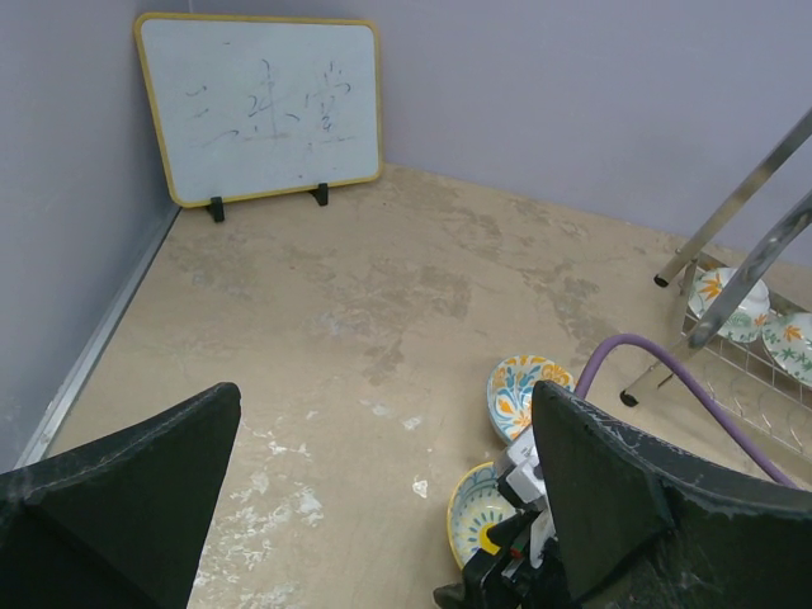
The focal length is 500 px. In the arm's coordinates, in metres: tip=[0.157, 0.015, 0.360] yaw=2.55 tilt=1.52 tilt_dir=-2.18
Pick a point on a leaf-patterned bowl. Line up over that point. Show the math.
Leaf-patterned bowl: pixel (511, 381)
Spot straight below the gripper: (301, 598)
Offset right in the image ≈ 0.208 m
Offset up in the image ≈ 0.220 m
Image right, in the arm's axes = (cos(yaw), sin(yaw)) = (cos(2.55), sin(2.55)) = (-0.830, 0.558)
Image up, in the arm's axes = (-sin(yaw), cos(yaw)) = (-0.558, -0.830)
Move = offset right * image right + offset up * image up = 0.208 * (-0.830, 0.558) + 0.220 * (-0.558, -0.830) = (-0.295, -0.067) m
Goal = tip + move = (0.157, 0.015) + (-0.295, -0.067) = (-0.138, -0.052) m
Length of the move = sqrt((-0.295)^2 + (-0.067)^2) = 0.303 m
Already lined up (within 0.02 m)? 0.303 >= 0.02, so no
